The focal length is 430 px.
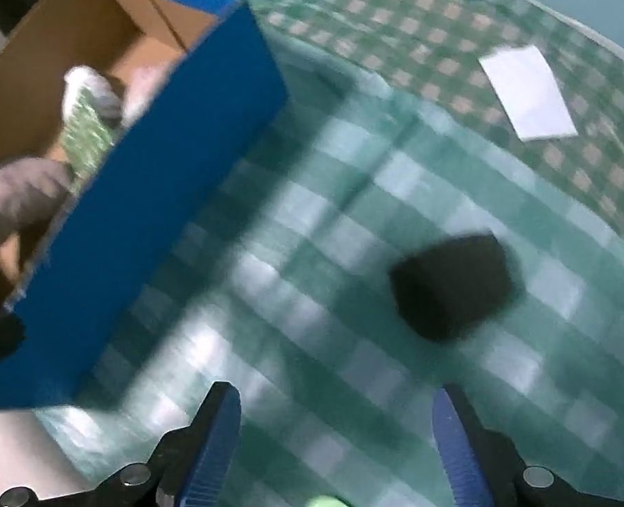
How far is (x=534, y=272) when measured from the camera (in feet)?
0.833

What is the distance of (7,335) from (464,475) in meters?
0.153

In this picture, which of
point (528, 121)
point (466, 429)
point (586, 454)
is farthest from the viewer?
point (528, 121)

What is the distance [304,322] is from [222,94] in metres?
0.155

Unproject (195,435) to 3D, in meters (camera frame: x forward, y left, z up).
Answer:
(0.091, 0.028, -0.042)

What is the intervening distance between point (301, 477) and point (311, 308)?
0.368 feet

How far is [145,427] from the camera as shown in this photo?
27.7cm

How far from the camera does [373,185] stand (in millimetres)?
289

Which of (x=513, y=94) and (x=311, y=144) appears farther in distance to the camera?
(x=513, y=94)

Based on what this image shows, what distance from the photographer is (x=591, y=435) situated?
0.219 meters

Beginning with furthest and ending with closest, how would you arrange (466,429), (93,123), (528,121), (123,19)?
(528,121) → (123,19) → (93,123) → (466,429)

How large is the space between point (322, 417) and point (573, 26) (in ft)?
2.577

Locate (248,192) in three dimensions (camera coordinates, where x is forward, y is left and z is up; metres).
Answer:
(0.306, 0.046, 0.044)

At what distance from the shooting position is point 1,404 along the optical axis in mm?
217

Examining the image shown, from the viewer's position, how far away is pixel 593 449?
0.216m

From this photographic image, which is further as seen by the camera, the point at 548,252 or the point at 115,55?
the point at 115,55

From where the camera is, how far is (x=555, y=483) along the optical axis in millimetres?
68

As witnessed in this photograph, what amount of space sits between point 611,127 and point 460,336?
596mm

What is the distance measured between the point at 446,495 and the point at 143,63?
441 mm

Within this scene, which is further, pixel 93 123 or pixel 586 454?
pixel 93 123

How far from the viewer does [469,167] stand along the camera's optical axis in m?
0.279

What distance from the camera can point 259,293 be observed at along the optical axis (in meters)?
0.286

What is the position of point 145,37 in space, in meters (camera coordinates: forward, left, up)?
(0.376, 0.172, 0.223)
